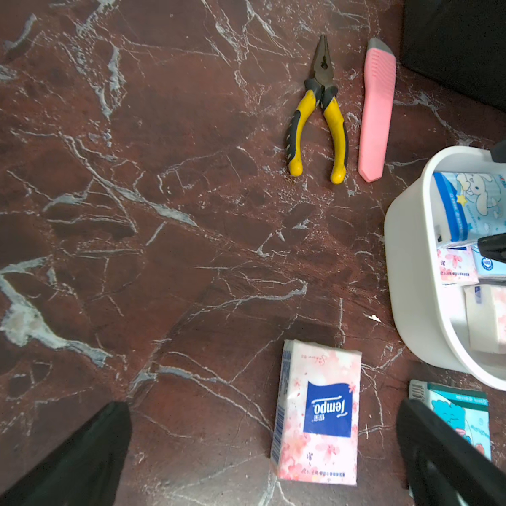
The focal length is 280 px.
Estimate the distance from the camera to the pink utility knife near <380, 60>. Give it in cm. Approximately 29.5 centimeters.
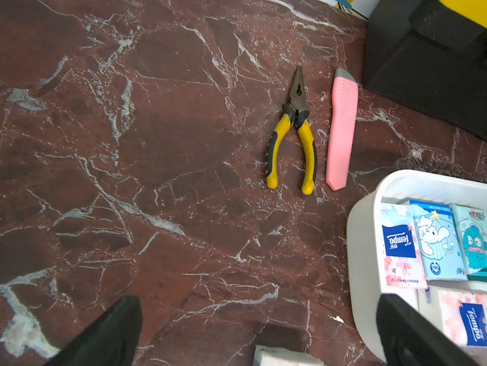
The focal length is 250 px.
Estimate the distance from the camera to the light blue cartoon pack near <442, 256>. Give it in cm. Approximately 25.2 centimeters.
